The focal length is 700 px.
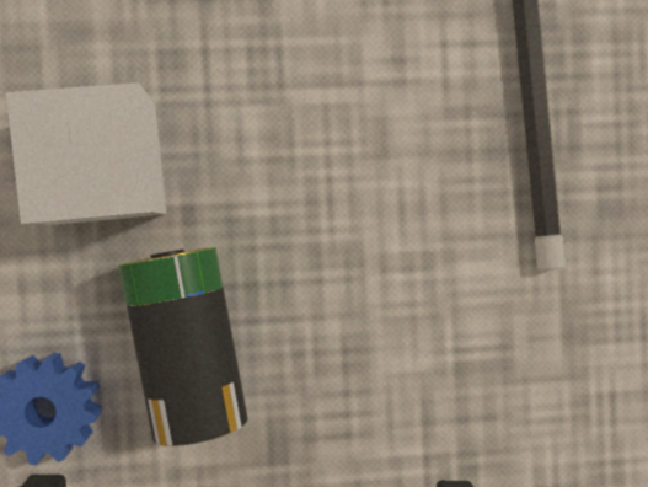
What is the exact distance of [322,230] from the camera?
0.260 meters

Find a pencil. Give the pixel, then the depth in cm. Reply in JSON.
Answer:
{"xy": [536, 116], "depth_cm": 25.9}

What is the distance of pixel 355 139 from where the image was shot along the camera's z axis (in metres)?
0.261

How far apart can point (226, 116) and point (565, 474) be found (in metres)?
0.188

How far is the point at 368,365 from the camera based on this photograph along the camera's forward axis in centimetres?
26.3

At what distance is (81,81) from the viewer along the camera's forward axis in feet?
0.818

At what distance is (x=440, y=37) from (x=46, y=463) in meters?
0.212

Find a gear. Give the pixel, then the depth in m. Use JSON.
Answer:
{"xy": [28, 419], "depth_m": 0.239}

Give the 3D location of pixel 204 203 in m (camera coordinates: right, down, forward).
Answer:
(-0.043, -0.015, 0.255)

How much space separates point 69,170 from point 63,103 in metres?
0.020

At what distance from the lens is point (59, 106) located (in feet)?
0.692

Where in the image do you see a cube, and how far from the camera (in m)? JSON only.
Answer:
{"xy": [85, 154], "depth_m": 0.212}

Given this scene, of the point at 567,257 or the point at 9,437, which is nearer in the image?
the point at 9,437

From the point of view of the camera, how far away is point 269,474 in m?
0.260

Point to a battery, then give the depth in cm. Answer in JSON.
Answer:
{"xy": [183, 346], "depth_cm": 22.3}

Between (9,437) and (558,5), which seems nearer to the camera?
(9,437)

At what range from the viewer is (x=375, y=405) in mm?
264

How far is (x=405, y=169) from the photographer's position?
0.263 metres

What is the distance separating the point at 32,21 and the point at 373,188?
135mm

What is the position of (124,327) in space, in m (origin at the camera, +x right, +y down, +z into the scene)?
(-0.072, 0.031, 0.253)
